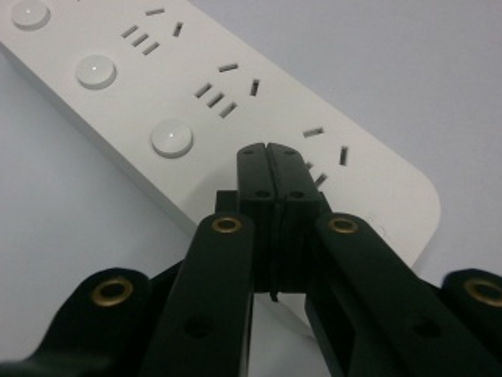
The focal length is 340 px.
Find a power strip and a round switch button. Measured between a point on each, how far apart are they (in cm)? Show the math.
Power strip: pixel (173, 95), depth ≈ 13.0 cm
Round switch button: pixel (96, 71), depth ≈ 13.0 cm
Difference in the image plane ≈ 3.1 cm
Depth difference = 13.0 - 13.0 = 0.0 cm
Distance = √(difference in the image plane² + depth difference²) = √(3.1² + 0.0²) = 3.1 cm
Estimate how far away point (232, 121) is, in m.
0.126
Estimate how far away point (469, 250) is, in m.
0.142
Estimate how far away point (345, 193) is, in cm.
11.7
